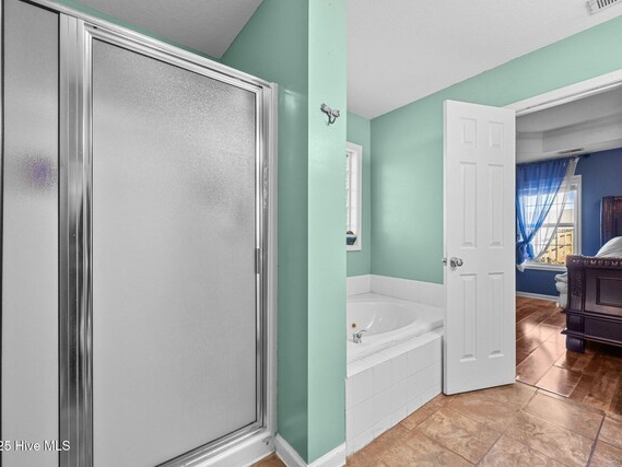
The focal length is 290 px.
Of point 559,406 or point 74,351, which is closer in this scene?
point 74,351

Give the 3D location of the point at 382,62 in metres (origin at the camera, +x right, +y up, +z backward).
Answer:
(0.56, 1.32, -2.20)

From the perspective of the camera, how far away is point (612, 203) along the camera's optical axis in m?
4.25

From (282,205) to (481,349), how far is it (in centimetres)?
177

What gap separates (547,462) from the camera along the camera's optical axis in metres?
1.34

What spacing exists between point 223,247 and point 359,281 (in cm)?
203

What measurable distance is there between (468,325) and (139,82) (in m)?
2.35

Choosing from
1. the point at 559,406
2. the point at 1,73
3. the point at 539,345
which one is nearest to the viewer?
the point at 1,73

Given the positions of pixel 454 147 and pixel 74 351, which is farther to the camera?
pixel 454 147

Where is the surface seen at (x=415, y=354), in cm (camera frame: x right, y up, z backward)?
(67, -77, -180)

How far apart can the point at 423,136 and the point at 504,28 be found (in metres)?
1.00

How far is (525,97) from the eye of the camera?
6.75 feet

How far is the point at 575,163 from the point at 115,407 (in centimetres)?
649

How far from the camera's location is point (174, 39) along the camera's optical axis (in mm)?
2060

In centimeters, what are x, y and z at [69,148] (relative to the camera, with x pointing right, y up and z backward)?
(-82, 29, -100)

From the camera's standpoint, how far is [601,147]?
4.11 m

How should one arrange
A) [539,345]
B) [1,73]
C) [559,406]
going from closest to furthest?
[1,73] < [559,406] < [539,345]

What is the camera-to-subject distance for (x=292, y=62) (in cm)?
140

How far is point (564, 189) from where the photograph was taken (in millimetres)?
4756

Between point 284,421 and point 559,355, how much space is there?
2649 millimetres

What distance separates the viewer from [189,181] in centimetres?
125

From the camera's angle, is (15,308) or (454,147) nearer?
(15,308)

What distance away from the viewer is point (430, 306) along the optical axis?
8.45ft
